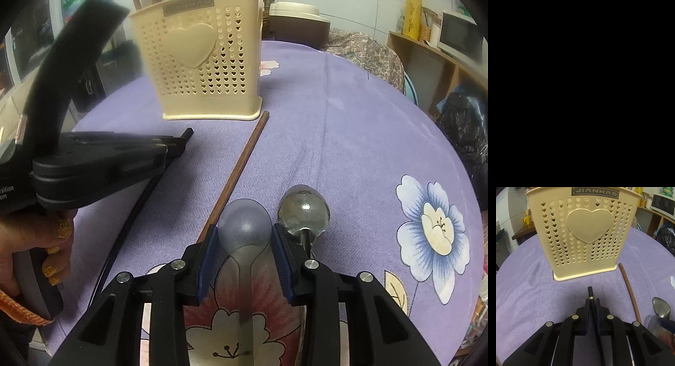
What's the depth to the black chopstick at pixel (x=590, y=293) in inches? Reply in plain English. Maybe 5.3 inches.
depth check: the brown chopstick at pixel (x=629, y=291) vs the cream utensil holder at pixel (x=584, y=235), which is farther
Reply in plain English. The brown chopstick, it's more distant.
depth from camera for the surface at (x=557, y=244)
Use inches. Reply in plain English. Estimated at 3.9 inches.
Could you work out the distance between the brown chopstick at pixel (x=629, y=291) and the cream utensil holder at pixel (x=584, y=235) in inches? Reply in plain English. My estimate is 4.8 inches.
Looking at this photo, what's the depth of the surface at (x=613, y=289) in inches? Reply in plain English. 5.7 inches or so.
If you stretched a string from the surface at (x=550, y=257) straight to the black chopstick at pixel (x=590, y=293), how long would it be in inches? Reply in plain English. Straight line: 3.3 inches.
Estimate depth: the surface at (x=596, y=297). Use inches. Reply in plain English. That's 5.3 inches.
